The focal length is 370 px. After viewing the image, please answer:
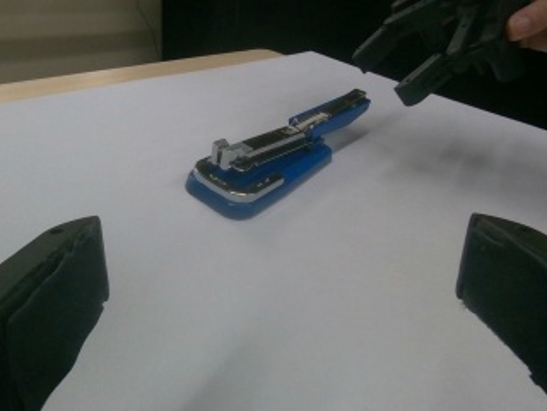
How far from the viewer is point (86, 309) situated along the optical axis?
7.8cm

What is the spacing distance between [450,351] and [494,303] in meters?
0.125

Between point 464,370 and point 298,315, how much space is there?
83 mm

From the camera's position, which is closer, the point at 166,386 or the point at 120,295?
the point at 166,386

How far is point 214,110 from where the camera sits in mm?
380

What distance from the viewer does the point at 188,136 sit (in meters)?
0.326

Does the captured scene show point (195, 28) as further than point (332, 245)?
Yes

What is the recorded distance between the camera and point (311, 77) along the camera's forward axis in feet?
1.741

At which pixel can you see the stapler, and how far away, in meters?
[267,158], 0.266 meters

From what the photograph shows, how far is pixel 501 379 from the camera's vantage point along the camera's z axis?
0.186 meters

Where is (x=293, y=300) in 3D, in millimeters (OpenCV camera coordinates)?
(10, 50, 199)

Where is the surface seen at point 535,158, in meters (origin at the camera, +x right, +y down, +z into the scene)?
(0.292, -0.053, 0.435)

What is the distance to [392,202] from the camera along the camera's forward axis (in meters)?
0.298

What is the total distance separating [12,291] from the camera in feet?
0.188

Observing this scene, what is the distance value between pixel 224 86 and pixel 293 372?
1.168 ft

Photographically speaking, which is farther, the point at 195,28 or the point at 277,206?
the point at 195,28

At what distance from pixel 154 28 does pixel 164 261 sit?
175.9cm

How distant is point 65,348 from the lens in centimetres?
7.1
